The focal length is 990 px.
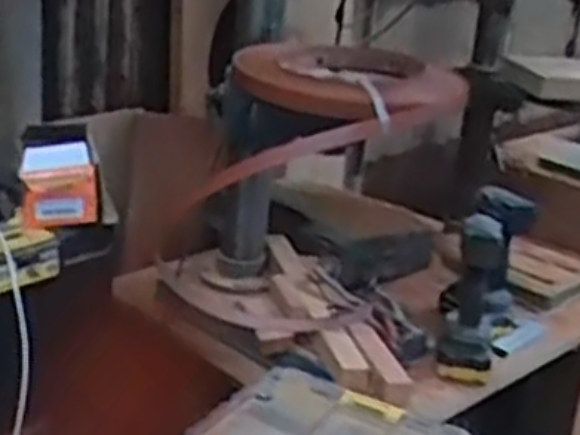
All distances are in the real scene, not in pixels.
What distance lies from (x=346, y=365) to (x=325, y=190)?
62.9 centimetres

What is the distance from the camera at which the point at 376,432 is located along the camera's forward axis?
4.017ft

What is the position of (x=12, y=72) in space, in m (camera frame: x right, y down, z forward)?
(-0.449, -0.235, 1.578)

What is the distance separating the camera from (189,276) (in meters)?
1.62

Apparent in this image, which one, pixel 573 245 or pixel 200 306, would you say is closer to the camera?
pixel 200 306

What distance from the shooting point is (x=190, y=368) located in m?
1.43

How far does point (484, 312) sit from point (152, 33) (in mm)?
866

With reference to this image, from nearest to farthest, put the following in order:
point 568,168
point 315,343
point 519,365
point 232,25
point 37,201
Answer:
1. point 37,201
2. point 315,343
3. point 519,365
4. point 232,25
5. point 568,168

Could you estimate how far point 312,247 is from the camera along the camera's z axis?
168.0cm

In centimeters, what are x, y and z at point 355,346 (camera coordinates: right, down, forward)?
(9.1, 18.1, 138.9)

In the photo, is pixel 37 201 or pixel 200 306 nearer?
pixel 37 201

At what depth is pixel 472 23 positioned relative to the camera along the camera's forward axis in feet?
7.58

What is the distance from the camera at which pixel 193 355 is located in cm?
146.8

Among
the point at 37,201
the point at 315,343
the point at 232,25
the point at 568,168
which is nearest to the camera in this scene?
the point at 37,201

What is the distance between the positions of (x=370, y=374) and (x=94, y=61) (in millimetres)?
855

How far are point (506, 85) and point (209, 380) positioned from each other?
2.754 ft

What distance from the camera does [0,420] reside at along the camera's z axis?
3.931 ft

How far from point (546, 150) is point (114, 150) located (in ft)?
2.70

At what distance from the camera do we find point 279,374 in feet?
4.43

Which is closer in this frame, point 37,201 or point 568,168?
point 37,201

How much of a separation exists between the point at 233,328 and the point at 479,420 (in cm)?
47.3

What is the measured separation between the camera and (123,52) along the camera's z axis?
1.89m

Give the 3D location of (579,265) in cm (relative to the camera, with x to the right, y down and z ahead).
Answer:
(52.5, 8.6, 181.5)
